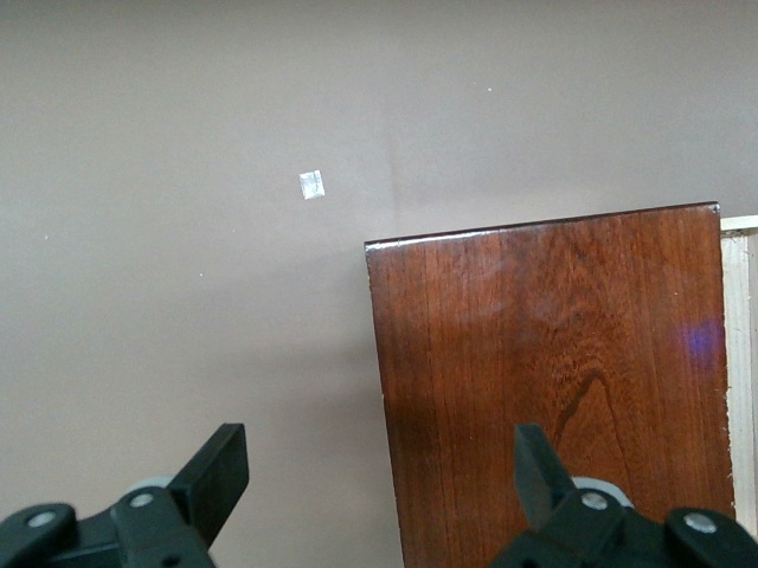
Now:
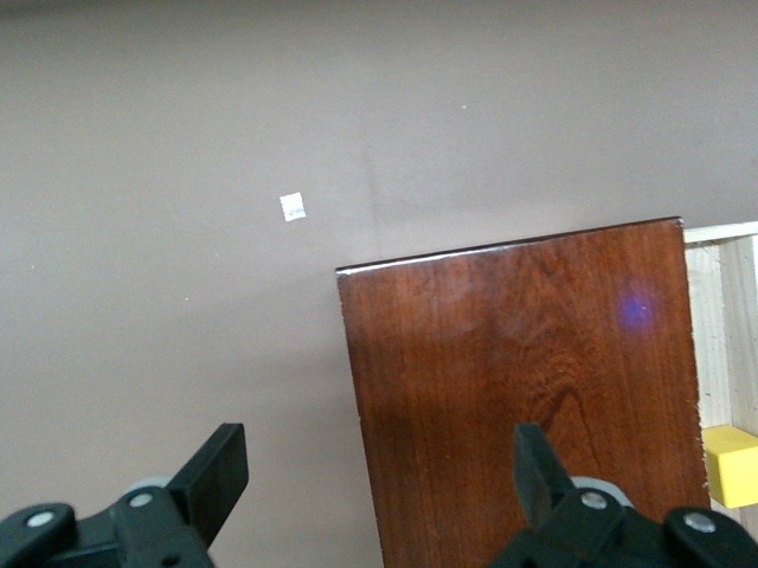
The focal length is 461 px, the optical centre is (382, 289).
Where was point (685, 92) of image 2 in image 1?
[715, 82]
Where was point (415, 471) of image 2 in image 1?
[437, 451]
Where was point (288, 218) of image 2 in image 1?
[307, 196]
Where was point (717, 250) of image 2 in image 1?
[745, 241]
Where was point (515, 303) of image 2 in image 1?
[546, 284]
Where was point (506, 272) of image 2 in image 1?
[538, 252]
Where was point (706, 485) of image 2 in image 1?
[730, 476]
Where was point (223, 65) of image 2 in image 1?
[245, 37]
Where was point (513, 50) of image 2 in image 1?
[542, 32]
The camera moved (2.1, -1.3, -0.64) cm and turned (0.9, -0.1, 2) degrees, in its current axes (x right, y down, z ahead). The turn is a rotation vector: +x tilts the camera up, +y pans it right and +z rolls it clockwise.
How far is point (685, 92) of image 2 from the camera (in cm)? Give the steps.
Match in image 1: (715, 82)
Lens distortion: small
Corrected for the turn = (715, 82) rotated by (-0.9, 0.1, -2) degrees = (707, 79)
Parallax in x = 707 − 685 = 22 px
Pixels from centre = 707 − 382 = 325 px
Depth = (focal length × move right − pixels from centre × move ahead) / parallax = (461 × 2.1 − 325 × (-0.64)) / 22 = (968.1 − (-208)) / 22 = 1176.1 / 22 = 53.5 cm
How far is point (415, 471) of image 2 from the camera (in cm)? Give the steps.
Match in image 1: (437, 451)
Lens distortion: small
Corrected for the turn = (437, 451) rotated by (-0.9, 0.1, -2) degrees = (444, 457)
Parallax in x = 444 − 415 = 29 px
Pixels from centre = 444 − 382 = 62 px
Depth = (focal length × move right − pixels from centre × move ahead) / parallax = (461 × 2.1 − 62 × (-0.64)) / 29 = (968.1 − (-39.68)) / 29 = 1007.78 / 29 = 34.8 cm
